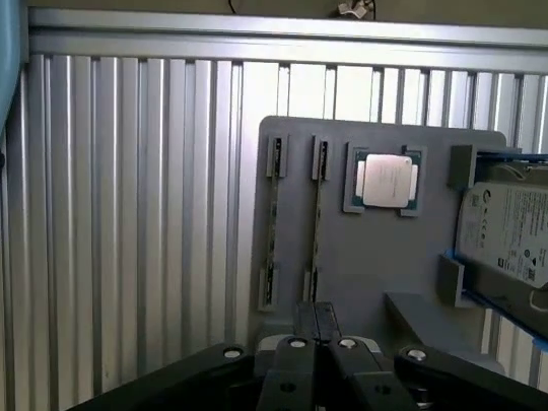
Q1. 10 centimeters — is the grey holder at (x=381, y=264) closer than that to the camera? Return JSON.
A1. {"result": false}

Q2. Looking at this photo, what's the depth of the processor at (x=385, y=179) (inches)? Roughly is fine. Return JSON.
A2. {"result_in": 13}

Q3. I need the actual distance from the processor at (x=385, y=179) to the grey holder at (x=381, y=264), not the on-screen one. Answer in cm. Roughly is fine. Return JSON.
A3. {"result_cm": 7}

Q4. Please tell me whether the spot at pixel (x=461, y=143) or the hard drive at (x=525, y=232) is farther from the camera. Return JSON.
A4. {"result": "spot at pixel (x=461, y=143)"}

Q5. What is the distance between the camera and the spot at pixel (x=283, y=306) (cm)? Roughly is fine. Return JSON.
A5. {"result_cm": 35}

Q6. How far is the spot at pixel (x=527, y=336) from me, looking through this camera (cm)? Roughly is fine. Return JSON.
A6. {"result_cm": 36}

